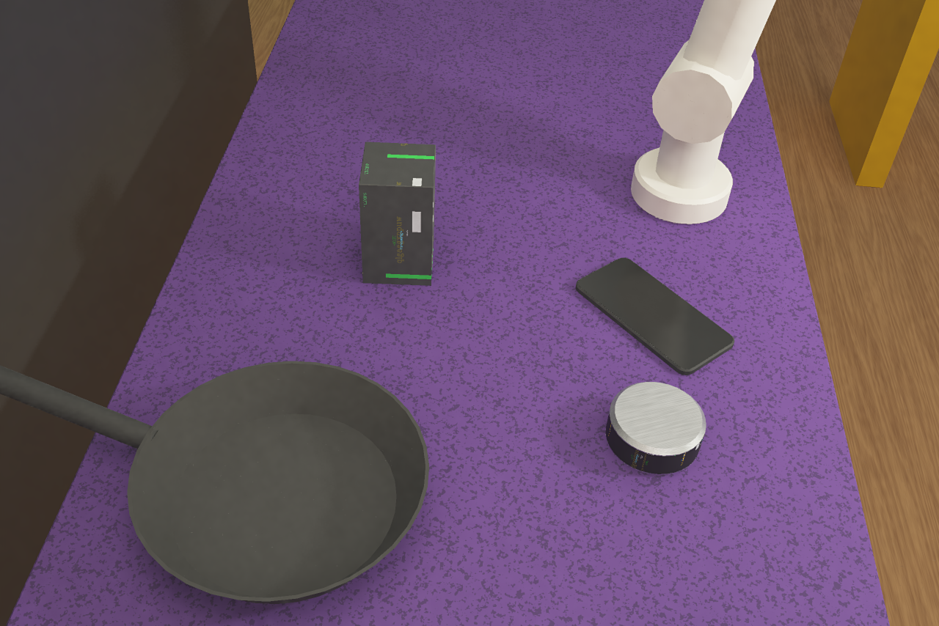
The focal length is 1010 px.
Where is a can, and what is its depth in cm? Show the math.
Pixel: (655, 428)
Opposite edges: (608, 416), (702, 440)
Span in pixels = √((702 − 608)² + (440 − 416)²) = 97 px
Actual span ≈ 8.3 cm
Depth = focal length × actual span / span in pixels = 1010 × 8.3 / 97 = 86.4 cm
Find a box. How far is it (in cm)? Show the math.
Pixel: (397, 212)
Opposite edges: (394, 284), (397, 143)
Span in pixels = √((397 − 394)² + (284 − 143)²) = 141 px
Actual span ≈ 14.4 cm
Depth = focal length × actual span / span in pixels = 1010 × 14.4 / 141 = 103.1 cm
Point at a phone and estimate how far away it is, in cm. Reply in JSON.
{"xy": [655, 316], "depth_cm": 101.8}
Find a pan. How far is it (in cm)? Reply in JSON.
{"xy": [264, 476], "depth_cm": 86.0}
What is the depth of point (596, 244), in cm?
111.0
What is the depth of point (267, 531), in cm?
82.1
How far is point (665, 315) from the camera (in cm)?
102.0
